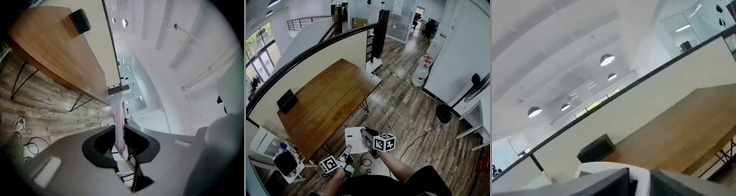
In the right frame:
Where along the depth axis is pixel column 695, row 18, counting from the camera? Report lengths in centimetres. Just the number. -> 332.8
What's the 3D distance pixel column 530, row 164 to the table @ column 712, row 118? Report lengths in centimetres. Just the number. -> 115.6
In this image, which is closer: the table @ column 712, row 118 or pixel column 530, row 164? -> table @ column 712, row 118
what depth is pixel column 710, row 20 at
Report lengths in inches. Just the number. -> 116.6
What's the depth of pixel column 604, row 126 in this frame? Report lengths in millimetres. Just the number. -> 876
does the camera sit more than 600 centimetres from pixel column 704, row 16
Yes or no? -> No.
